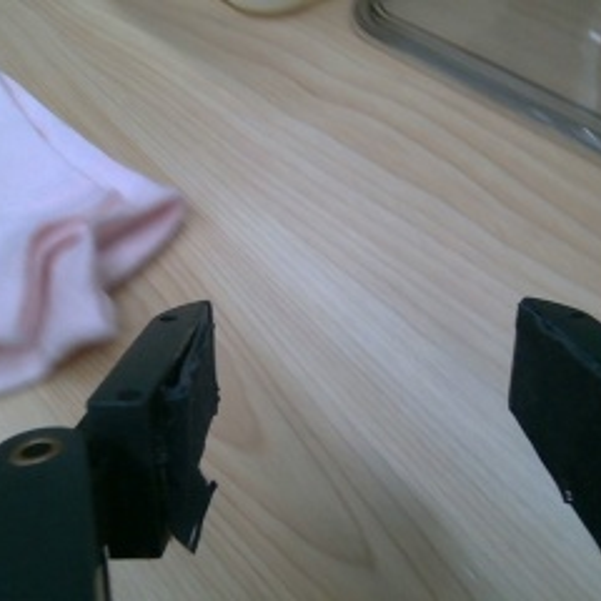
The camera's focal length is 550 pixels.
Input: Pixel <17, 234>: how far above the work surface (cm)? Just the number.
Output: 1.7
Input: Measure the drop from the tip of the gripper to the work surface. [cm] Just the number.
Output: 3.9
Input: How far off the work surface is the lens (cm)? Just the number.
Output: 13.7
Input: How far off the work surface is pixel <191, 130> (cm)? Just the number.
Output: 0.0
